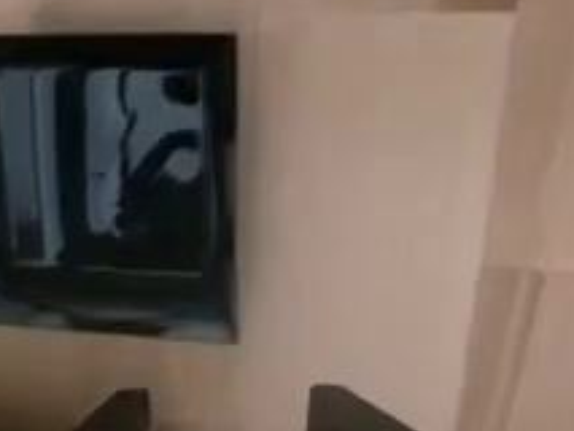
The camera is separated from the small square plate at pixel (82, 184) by 169 mm.
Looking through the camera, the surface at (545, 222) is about 179 mm away.
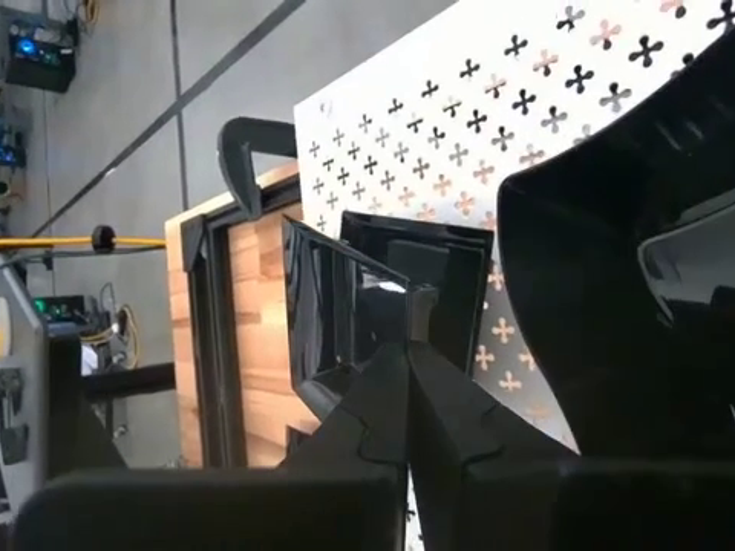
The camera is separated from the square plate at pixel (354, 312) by 131 mm.
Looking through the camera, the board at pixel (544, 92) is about 136 mm away.
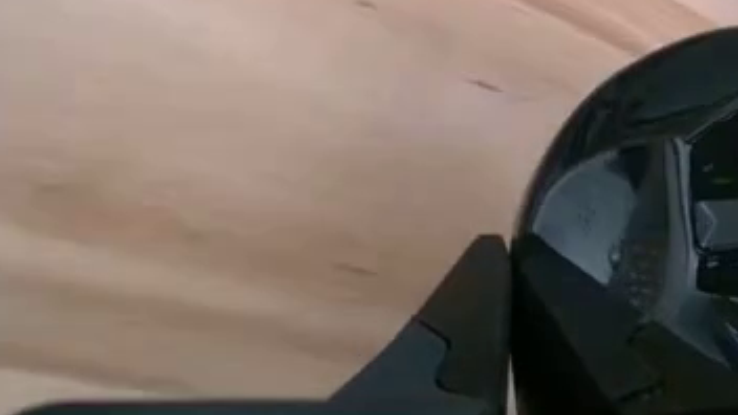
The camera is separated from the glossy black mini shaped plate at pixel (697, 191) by 121 mm.
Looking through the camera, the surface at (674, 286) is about 122 mm away.
